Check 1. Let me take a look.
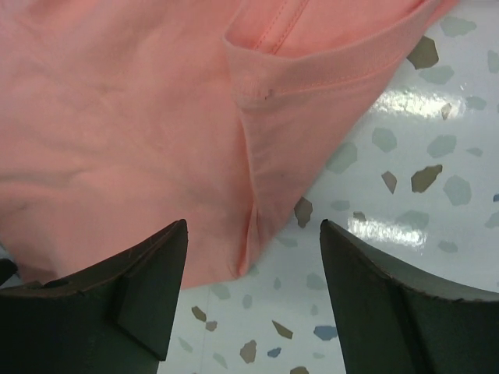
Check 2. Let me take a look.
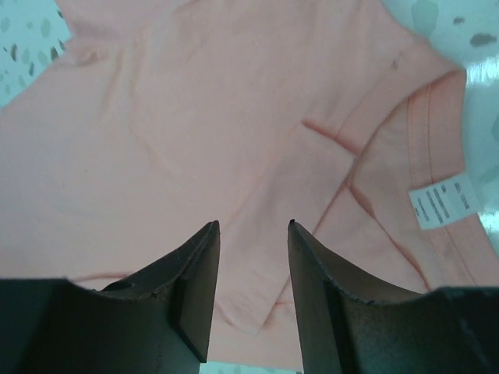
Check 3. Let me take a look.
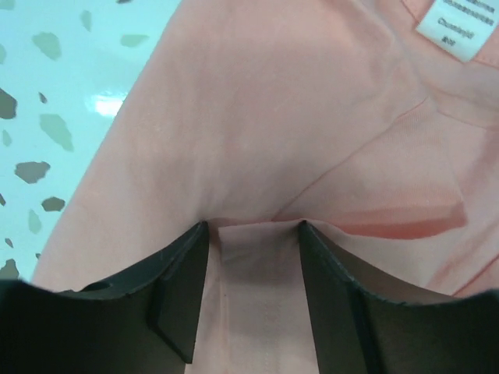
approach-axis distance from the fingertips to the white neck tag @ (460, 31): 4.8 cm.
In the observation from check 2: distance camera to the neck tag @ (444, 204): 18.2 cm.
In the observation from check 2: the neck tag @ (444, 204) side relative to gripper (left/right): Right.
